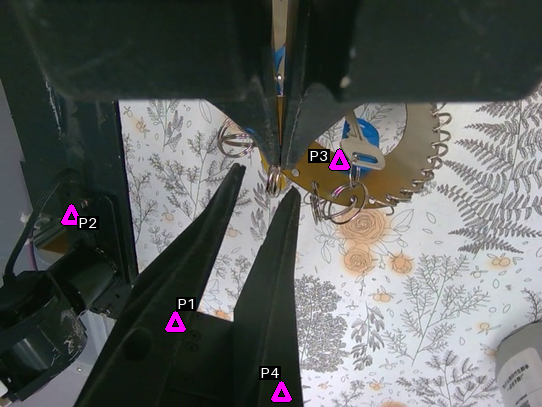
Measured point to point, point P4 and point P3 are 113 millimeters apart.
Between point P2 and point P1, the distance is 332 millimeters.
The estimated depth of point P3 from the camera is 178 millimeters.
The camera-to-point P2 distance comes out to 372 millimeters.
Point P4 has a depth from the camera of 111 millimeters.
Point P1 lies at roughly 108 millimeters from the camera.
